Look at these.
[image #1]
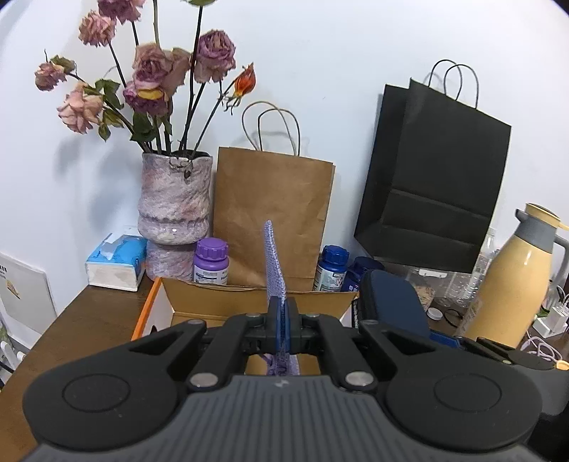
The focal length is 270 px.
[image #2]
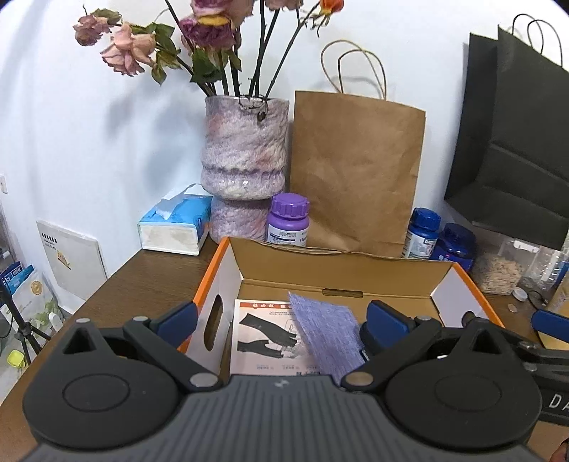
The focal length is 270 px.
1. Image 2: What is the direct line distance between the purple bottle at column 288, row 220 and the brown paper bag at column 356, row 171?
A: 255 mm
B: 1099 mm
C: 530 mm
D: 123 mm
D
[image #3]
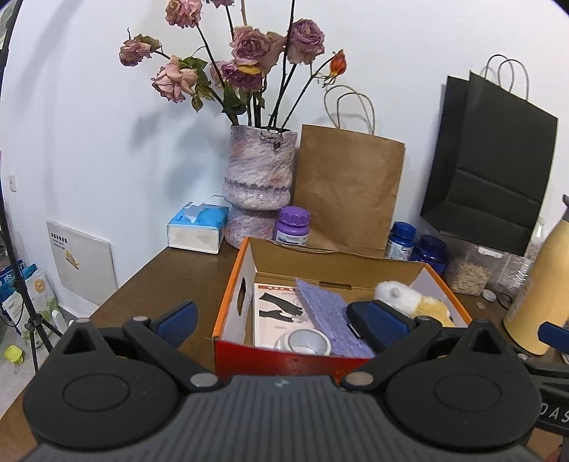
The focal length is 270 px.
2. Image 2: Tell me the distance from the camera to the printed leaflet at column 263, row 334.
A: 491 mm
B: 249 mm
B
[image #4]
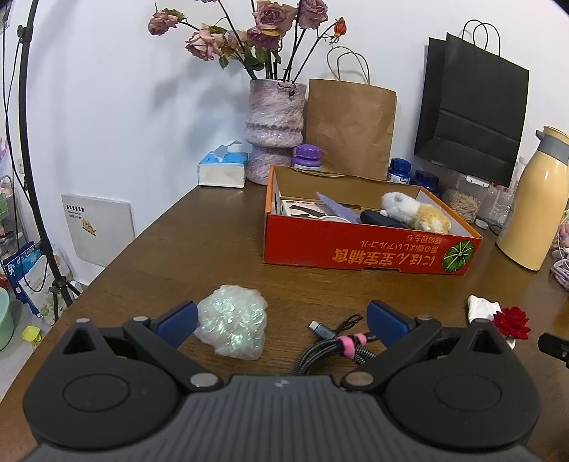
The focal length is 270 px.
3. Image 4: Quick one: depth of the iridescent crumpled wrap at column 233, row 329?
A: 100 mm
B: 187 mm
B
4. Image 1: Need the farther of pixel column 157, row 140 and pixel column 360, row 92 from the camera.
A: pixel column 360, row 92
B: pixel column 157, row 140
A
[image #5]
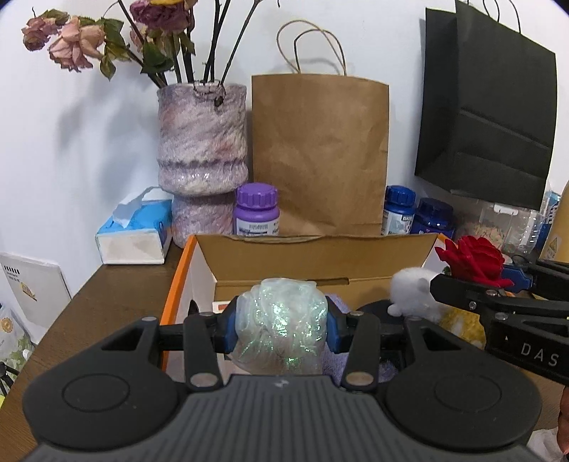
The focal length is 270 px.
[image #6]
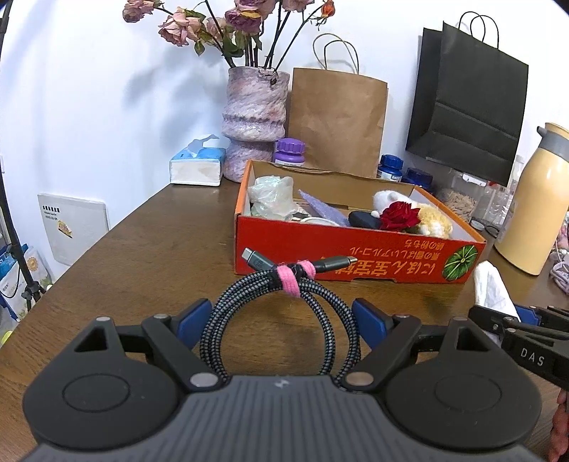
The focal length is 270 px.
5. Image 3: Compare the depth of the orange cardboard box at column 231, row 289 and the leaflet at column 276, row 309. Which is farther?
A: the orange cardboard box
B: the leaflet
B
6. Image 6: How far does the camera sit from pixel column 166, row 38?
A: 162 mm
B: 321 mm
B
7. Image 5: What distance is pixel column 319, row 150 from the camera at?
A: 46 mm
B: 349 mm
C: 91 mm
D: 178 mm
B
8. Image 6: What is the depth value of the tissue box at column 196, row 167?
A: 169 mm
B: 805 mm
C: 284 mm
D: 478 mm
D
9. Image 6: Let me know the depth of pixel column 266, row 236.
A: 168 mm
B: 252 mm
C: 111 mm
B
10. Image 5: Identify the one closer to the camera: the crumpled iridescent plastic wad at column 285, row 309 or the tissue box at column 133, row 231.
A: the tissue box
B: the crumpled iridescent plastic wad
B
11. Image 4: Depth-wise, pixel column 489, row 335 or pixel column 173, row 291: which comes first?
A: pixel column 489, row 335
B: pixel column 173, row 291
A
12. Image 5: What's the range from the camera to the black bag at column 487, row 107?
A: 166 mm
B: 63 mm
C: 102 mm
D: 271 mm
D
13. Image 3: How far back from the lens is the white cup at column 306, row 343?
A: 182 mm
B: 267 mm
B
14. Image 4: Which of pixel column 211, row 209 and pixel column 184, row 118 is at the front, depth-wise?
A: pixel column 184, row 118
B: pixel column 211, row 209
B
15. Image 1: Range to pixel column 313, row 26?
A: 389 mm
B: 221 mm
A
